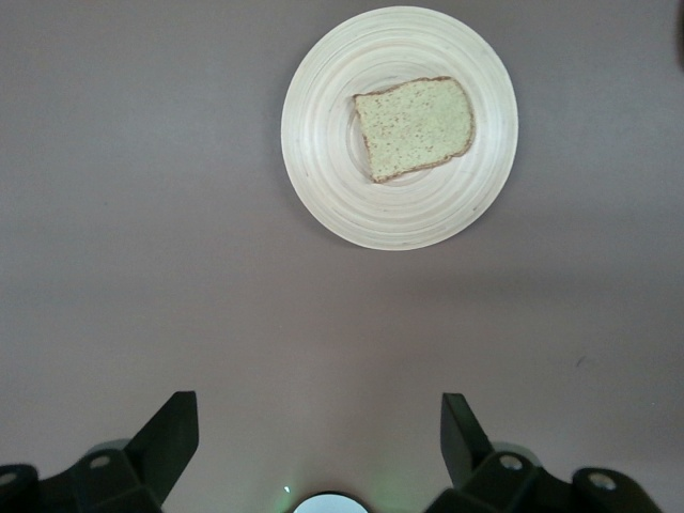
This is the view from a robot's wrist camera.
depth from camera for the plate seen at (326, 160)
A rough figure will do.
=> 56 centimeters.
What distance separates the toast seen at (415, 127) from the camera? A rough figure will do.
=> 54 centimeters.
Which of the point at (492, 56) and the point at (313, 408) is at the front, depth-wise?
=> The point at (492, 56).
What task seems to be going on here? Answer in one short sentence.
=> The gripper seems to be getting ready to handle the slice of bread or its plate.
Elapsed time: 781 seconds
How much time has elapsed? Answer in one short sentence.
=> The elapsed time is 781 seconds.
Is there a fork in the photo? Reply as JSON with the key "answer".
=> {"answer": "no"}
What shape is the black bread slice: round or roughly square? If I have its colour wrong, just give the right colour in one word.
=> Beige
